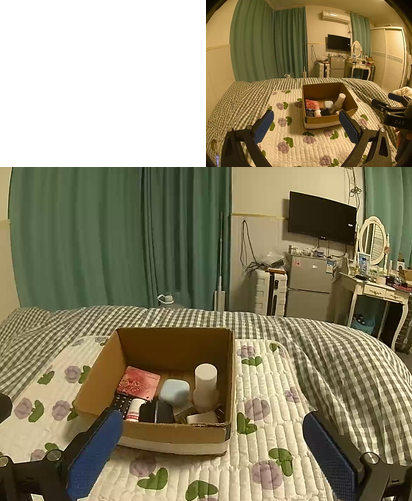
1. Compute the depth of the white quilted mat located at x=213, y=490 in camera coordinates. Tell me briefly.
Looks like 0.239 metres.
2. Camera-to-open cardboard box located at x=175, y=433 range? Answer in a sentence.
The camera is 0.241 metres from the open cardboard box located at x=175, y=433.
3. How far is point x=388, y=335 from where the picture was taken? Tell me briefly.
Looks like 1.770 metres.
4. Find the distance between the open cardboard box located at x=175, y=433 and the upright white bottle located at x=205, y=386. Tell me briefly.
About 0.090 metres apart.
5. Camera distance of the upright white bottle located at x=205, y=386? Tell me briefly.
0.310 metres.
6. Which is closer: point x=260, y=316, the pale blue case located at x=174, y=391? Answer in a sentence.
It's the pale blue case located at x=174, y=391.
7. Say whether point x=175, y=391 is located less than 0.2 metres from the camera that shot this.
No
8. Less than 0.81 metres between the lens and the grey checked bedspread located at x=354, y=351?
Yes
